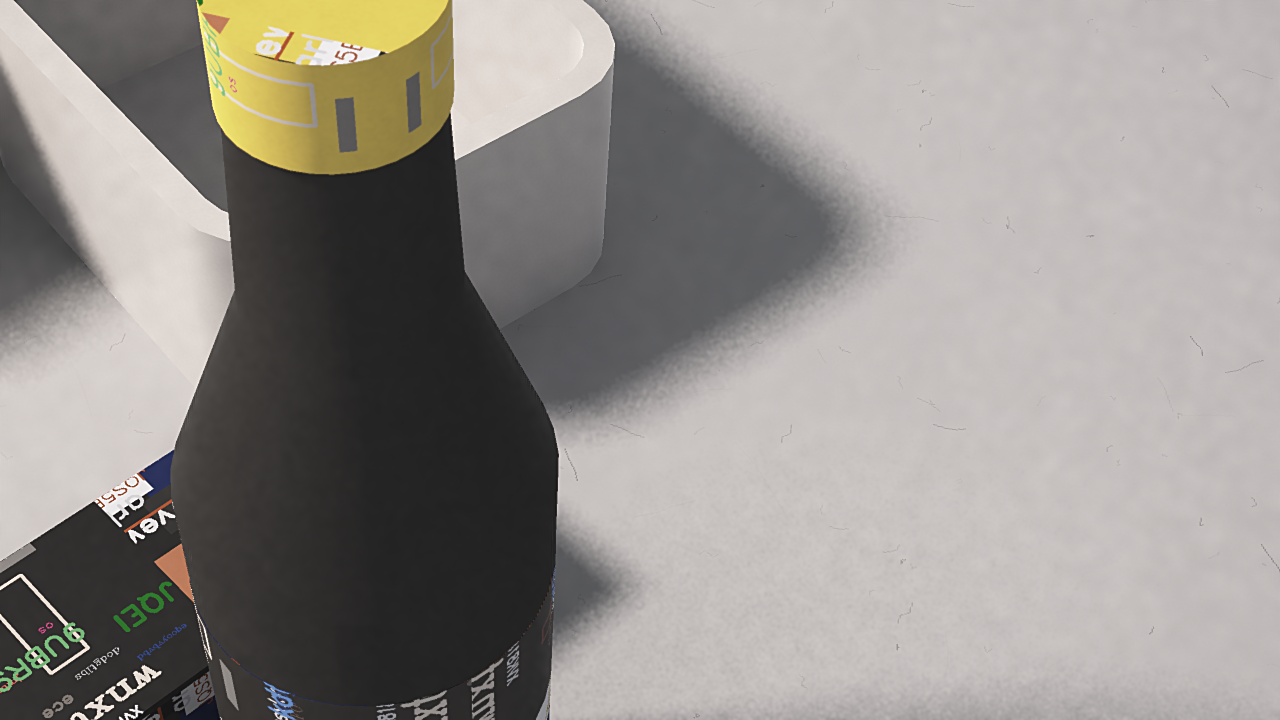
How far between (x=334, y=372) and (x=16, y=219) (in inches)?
11.55

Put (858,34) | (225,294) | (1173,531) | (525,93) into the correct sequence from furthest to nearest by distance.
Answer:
(858,34) → (525,93) → (1173,531) → (225,294)

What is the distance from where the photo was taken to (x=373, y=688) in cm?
28.6

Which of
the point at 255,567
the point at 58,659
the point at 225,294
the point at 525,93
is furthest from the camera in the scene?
the point at 525,93

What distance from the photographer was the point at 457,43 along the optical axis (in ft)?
1.73

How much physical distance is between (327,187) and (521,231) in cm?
24.7

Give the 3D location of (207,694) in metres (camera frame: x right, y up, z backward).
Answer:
(-0.089, -0.069, -0.384)

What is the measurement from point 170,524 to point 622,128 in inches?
8.05

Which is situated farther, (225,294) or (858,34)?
(858,34)

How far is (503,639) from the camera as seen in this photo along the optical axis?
11.58 inches

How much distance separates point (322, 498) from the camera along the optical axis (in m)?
0.26

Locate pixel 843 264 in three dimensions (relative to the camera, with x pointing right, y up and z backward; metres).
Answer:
(0.056, 0.026, -0.518)

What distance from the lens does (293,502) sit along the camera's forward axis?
263mm

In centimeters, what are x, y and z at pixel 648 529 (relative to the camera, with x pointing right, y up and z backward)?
(0.2, -4.1, -45.6)

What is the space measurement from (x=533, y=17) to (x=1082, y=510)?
0.19 meters

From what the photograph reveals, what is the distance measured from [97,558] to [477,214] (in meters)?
0.12

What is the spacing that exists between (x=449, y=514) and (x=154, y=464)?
0.16 m

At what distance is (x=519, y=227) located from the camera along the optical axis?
47.2 centimetres

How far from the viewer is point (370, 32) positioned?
0.22 meters

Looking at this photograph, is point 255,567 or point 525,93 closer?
point 255,567

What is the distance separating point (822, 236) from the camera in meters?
0.53

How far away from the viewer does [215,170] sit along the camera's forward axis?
1.719 feet
